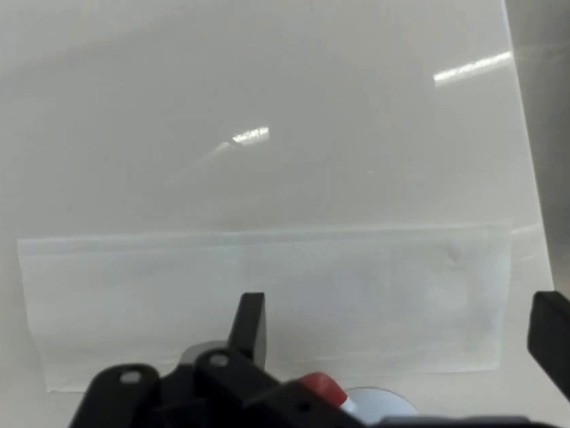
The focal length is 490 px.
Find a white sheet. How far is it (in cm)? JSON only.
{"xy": [386, 298], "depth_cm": 24.4}
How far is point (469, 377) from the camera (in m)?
0.258
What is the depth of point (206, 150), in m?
0.223
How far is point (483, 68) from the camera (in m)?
0.215
